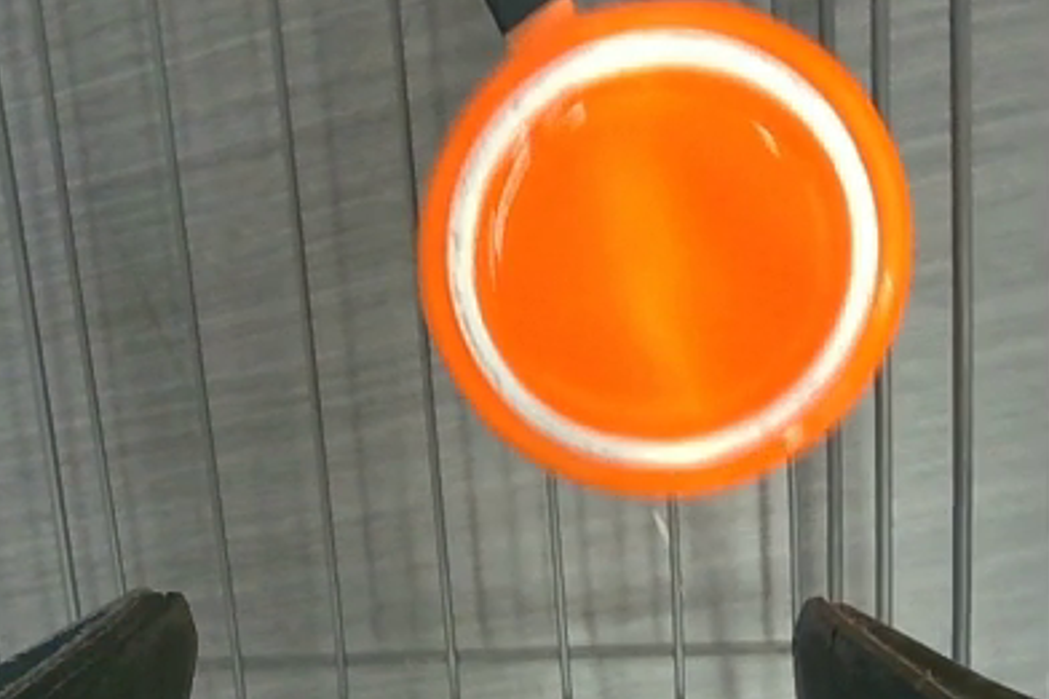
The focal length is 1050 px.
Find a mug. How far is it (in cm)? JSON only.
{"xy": [667, 245], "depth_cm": 17.3}
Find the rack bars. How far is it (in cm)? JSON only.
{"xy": [306, 325], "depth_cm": 28.9}
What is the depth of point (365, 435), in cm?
29.5
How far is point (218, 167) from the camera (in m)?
0.28
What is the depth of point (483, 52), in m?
0.27
